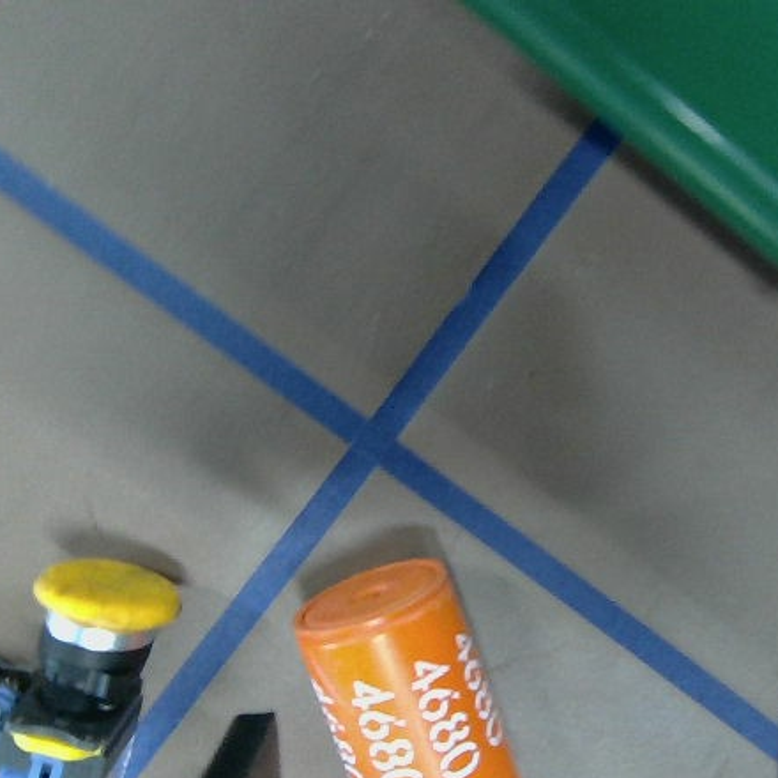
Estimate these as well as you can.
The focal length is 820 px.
Getting the TCP in line with the yellow button takes 11 cm left and 0 cm up.
Relative to the end effector, the orange cylinder falls on the left.
The approach depth from the fingertips to the yellow button is about 5 cm.
